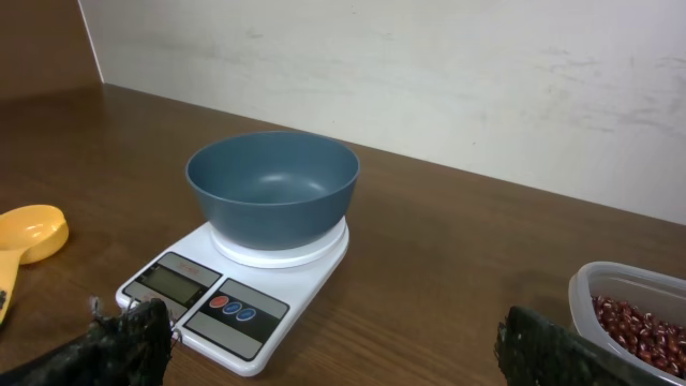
Prompt: From the jaws, how far left or right is the bowl located at 272,178?
Response: left: 3.3 in

Prompt: From the jaws, how far left or right is the yellow scoop?
Response: left: 12.7 in

Prompt: From the jaws, how far left or right is the scale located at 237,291?
Response: left: 3.6 in

Prompt: How far from the camera would you say the scale is?
Response: 12.0 in

